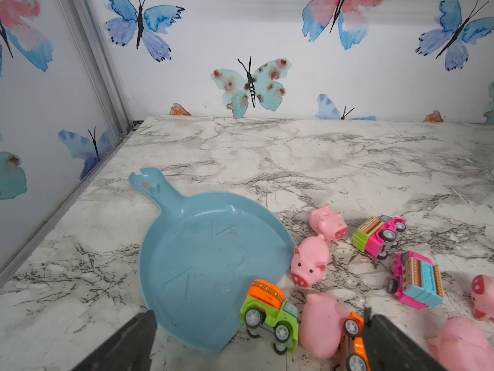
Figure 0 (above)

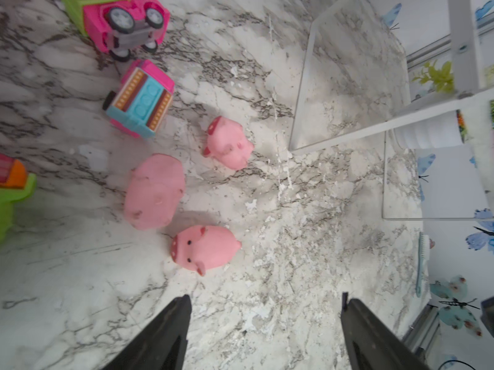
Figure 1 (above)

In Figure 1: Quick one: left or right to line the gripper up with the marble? Left.
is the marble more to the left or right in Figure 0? Right.
